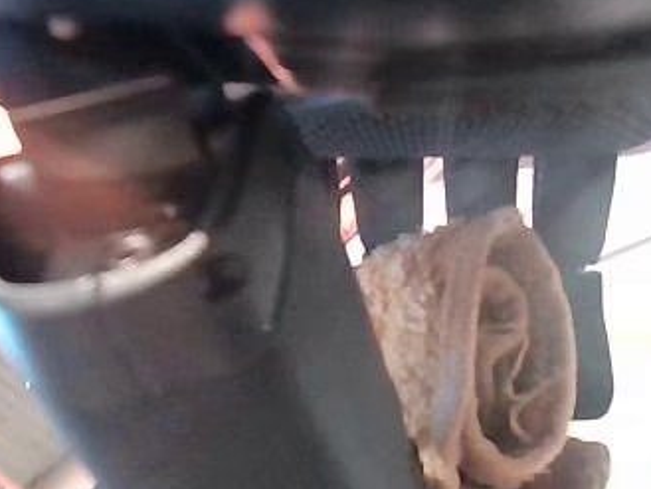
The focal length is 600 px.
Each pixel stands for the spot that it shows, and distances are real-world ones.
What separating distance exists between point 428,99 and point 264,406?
39mm

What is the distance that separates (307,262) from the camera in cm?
7.0

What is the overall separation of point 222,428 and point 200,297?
0.017 metres

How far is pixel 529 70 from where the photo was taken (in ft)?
0.200

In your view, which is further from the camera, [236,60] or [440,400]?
[440,400]

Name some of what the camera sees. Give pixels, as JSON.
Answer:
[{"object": "cloth", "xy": [491, 404]}]

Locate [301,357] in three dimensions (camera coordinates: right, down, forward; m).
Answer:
(-0.003, 0.013, 0.068)

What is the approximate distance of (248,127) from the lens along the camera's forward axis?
6.7cm

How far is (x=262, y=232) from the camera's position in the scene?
0.213 ft

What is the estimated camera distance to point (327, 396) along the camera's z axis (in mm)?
71

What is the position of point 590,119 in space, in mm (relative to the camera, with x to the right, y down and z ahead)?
(31, -15, 69)

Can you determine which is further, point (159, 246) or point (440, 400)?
point (440, 400)

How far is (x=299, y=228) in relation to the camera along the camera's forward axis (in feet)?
0.227

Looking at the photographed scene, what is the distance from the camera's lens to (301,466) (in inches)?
2.87

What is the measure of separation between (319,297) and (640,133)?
0.045 m

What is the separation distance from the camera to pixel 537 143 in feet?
0.242
